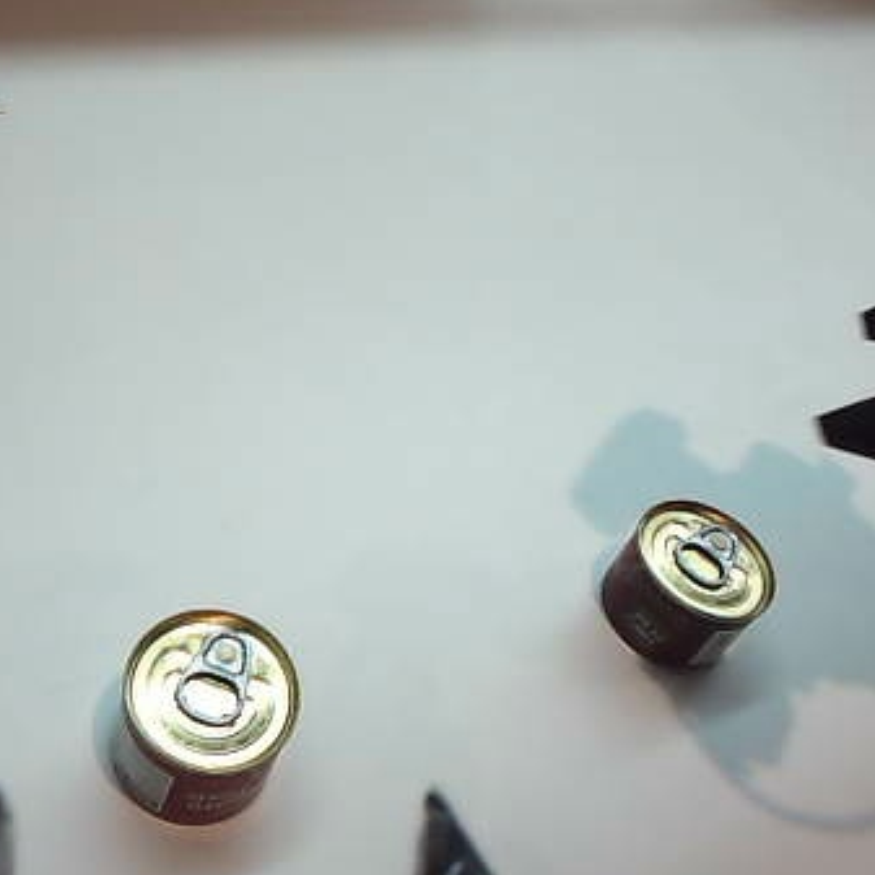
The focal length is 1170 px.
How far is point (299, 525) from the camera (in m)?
0.46
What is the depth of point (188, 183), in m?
0.59
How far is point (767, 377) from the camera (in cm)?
59.4
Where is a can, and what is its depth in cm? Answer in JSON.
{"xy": [209, 720], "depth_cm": 34.8}
